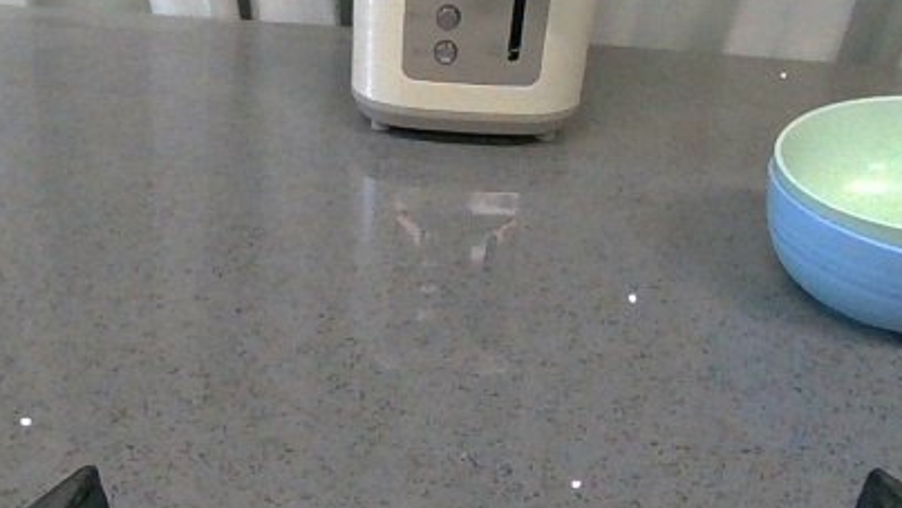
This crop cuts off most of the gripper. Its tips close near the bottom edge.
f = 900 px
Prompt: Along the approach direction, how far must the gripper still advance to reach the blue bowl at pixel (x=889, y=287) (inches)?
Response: 10.0 in

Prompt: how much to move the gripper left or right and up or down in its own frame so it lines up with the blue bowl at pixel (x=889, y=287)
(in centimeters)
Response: 20.5 cm to the right, then 11.0 cm down

